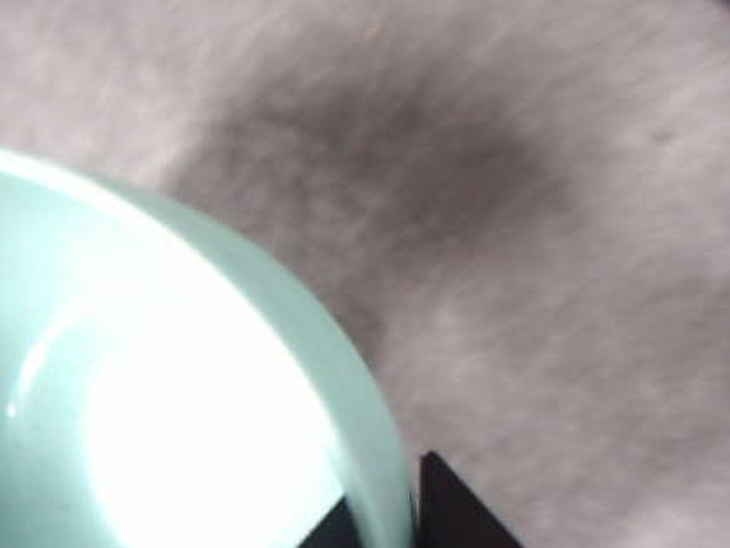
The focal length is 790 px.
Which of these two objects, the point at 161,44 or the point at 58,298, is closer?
the point at 58,298

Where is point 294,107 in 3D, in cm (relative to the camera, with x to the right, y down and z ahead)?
(-1.4, -3.4, 16.3)

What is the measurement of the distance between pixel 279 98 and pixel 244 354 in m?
0.05

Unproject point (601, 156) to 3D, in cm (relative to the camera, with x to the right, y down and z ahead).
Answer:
(4.4, -2.2, 14.6)

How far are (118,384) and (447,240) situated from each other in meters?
0.07

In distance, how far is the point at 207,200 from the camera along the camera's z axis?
0.17 meters

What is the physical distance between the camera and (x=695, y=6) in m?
0.14

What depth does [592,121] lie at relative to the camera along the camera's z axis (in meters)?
0.15

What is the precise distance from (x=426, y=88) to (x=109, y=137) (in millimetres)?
71

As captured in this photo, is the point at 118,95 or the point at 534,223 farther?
the point at 118,95

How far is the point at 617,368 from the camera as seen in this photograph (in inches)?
5.84

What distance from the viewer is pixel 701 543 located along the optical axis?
0.481 ft

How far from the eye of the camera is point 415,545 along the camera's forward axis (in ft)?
0.35

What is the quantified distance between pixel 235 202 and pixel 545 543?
0.312 feet

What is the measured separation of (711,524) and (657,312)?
0.136ft

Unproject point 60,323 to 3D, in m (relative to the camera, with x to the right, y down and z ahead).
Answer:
(-0.057, 0.009, 0.152)

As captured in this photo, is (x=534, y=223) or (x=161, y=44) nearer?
(x=534, y=223)

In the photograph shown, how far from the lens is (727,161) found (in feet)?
0.46

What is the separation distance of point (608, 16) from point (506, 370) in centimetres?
6.9

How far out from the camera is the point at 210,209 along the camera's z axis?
17.1 cm

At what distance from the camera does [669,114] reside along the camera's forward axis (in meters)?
0.14
